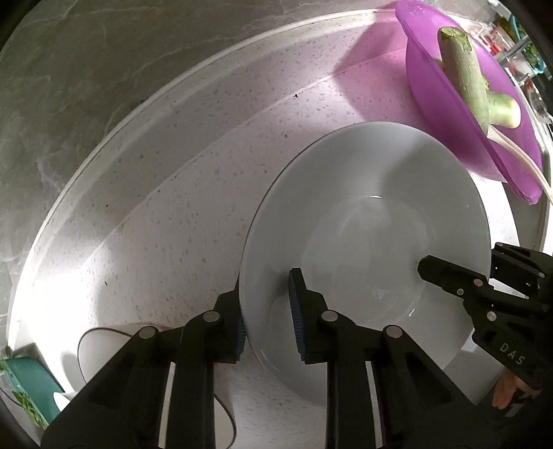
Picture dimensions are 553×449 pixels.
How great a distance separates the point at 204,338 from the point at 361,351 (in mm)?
54

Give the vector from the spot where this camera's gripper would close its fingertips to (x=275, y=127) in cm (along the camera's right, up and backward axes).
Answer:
(0.4, 9.7, 0.0)

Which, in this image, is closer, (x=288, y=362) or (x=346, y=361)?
(x=346, y=361)

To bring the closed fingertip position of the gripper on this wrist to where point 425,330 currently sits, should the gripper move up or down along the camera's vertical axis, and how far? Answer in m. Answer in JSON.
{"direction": "down", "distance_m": 0.048}

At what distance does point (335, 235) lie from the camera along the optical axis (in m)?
0.125

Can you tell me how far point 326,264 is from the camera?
0.124 m

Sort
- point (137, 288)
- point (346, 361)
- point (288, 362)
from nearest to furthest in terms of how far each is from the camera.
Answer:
1. point (346, 361)
2. point (288, 362)
3. point (137, 288)

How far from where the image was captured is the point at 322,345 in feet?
0.214

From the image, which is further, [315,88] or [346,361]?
[315,88]

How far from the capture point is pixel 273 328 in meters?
0.097

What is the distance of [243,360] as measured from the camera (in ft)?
0.384

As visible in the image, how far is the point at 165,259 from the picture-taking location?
0.404ft

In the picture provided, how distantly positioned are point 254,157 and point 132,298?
13.0 cm

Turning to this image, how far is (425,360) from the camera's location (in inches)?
1.83

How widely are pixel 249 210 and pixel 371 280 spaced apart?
0.091m

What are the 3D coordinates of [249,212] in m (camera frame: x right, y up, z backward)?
(-0.013, 0.005, -0.126)

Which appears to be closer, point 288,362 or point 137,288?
point 288,362

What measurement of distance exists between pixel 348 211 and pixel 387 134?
0.174ft

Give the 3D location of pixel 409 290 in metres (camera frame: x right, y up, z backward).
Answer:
(0.099, -0.050, -0.123)

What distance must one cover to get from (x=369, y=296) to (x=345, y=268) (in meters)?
0.027

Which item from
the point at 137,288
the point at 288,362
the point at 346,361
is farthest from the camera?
the point at 137,288

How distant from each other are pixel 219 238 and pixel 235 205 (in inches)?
0.86

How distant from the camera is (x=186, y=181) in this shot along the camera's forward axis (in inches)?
5.01

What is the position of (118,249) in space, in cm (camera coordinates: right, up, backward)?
(-10.9, -2.1, -12.3)

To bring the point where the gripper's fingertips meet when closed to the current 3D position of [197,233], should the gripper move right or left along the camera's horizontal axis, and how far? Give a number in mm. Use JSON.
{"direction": "left", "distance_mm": 44}

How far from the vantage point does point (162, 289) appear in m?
0.121

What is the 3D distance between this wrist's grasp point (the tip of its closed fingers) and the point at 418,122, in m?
0.176
